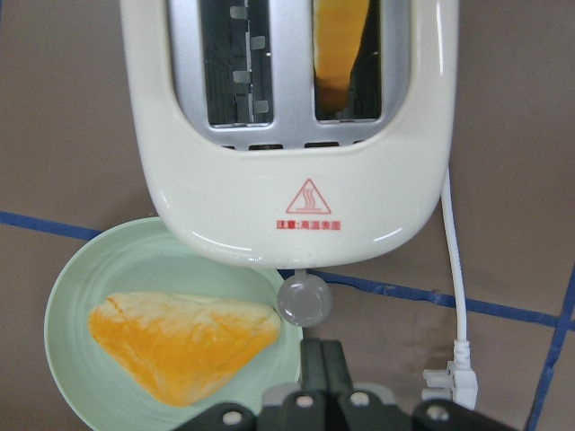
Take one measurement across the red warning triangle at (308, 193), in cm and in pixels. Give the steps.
True size ≈ 1.3 cm
Edge pixels: (308, 212), (309, 178)
Size in the image = sqrt((309 - 308)^2 + (212 - 178)^2) = 34 px
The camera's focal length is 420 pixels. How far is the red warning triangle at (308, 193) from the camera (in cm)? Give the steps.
Distance = focal length * true size / size in the image = 420 * 1.3 / 34 = 16.1 cm
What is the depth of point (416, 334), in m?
0.337
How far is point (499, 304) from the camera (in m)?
0.332
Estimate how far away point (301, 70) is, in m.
0.159
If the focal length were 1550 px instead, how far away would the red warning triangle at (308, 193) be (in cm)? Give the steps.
Distance = focal length * true size / size in the image = 1550 * 1.3 / 34 = 59.3 cm
